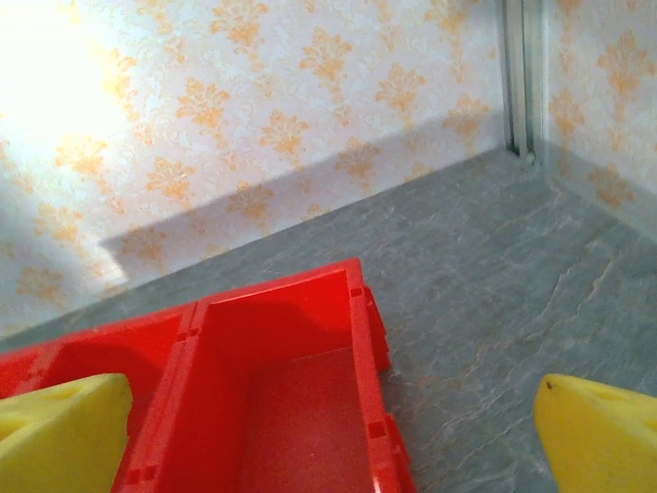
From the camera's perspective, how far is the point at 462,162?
0.489 metres

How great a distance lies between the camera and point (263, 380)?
1.020 feet

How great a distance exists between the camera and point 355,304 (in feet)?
0.777

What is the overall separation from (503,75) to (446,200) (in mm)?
177

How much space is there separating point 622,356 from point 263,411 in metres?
0.239

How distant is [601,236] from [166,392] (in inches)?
13.49

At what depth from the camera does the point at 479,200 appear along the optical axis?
415 mm

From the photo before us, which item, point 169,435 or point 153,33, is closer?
point 169,435

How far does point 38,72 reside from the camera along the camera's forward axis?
0.383 meters

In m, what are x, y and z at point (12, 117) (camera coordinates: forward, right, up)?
(0.398, -0.321, 0.126)

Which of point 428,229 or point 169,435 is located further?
point 428,229

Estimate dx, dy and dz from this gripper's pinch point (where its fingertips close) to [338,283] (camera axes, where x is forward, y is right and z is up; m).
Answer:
(0.178, 0.003, 0.008)

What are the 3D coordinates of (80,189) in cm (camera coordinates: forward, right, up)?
(44.8, -28.4, 6.0)

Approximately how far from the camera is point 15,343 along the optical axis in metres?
0.476

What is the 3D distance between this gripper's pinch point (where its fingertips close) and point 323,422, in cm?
19.5

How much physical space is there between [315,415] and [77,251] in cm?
38.3

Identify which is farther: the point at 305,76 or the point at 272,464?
the point at 305,76

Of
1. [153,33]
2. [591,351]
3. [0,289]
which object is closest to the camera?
[591,351]

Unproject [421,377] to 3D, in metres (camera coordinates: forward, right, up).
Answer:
(0.276, 0.061, -0.093)

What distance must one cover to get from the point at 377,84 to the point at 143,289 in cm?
36.7

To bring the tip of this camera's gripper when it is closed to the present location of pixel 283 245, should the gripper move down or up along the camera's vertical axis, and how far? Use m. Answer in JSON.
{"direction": "up", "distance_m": 0.032}

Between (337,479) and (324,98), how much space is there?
372mm

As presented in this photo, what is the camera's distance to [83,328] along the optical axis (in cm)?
45.5

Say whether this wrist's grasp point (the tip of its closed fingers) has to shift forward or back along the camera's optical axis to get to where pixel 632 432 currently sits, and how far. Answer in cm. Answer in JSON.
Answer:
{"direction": "back", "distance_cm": 2.8}

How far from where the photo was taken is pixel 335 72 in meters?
0.440

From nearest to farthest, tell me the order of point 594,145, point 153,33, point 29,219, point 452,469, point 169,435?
point 169,435, point 452,469, point 153,33, point 594,145, point 29,219

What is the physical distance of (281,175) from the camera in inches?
19.23
